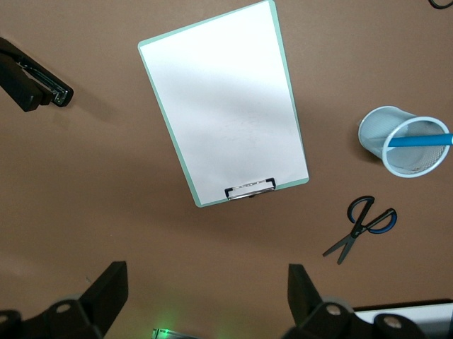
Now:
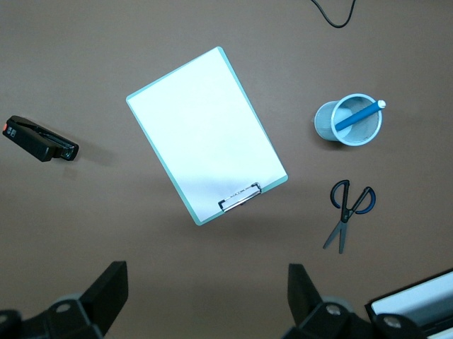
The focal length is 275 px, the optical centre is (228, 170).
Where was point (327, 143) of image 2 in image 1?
[365, 153]
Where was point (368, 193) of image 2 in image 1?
[390, 215]
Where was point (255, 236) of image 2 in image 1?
[256, 230]
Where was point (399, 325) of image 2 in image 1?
on the gripper
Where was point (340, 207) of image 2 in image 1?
[354, 222]
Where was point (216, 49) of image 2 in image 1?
[267, 3]
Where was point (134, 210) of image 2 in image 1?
[130, 176]
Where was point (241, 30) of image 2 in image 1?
out of view
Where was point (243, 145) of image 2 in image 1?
[269, 134]
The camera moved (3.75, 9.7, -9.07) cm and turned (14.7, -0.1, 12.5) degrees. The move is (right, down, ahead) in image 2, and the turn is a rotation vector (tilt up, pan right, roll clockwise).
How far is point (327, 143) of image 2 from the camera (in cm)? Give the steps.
Match in image 1: (365, 153)
Lens distortion: small
With the camera's turn undone = (365, 153) rotated by (-14.7, 0.1, -12.5) degrees = (367, 194)
Parallax in y = 194 − 143 = 51 px
Pixels from centre = 194 − 170 = 24 px
Depth = (focal length × move down − pixels from centre × move ahead) ÷ parallax = (275 × 9.7 − 24 × (-9.07)) ÷ 51 = (2667.5 − (-217.68)) ÷ 51 = 2885.18 ÷ 51 = 56.6 cm
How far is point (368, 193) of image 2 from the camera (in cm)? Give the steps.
Match in image 1: (390, 215)
Lens distortion: small
With the camera's turn undone = (390, 215) rotated by (-14.7, 0.1, -12.5) degrees = (415, 252)
Parallax in y = 252 − 193 = 59 px
Pixels from centre = 252 − 170 = 82 px
Depth = (focal length × move down − pixels from centre × move ahead) ÷ parallax = (275 × 9.7 − 82 × (-9.07)) ÷ 59 = (2667.5 − (-743.74)) ÷ 59 = 3411.24 ÷ 59 = 57.8 cm
